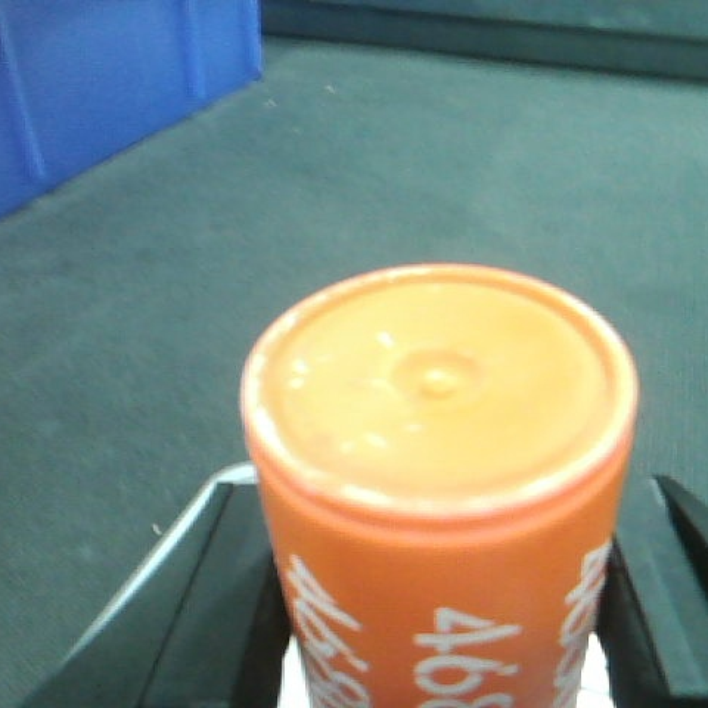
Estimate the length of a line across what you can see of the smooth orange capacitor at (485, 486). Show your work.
True span: about 3.6 cm
Edges: (260, 486), (621, 486)
Span in pixels = 621 - 260 = 361 px
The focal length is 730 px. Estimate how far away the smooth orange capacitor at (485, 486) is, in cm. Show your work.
Depth = focal length * true span / span in pixels = 730 * 3.6 / 361 = 7.3 cm
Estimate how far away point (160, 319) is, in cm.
36.5
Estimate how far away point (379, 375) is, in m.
0.079
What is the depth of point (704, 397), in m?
0.326
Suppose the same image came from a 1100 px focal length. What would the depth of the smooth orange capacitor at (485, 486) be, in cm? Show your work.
Depth = focal length * true span / span in pixels = 1100 * 3.6 / 361 = 11.0 cm
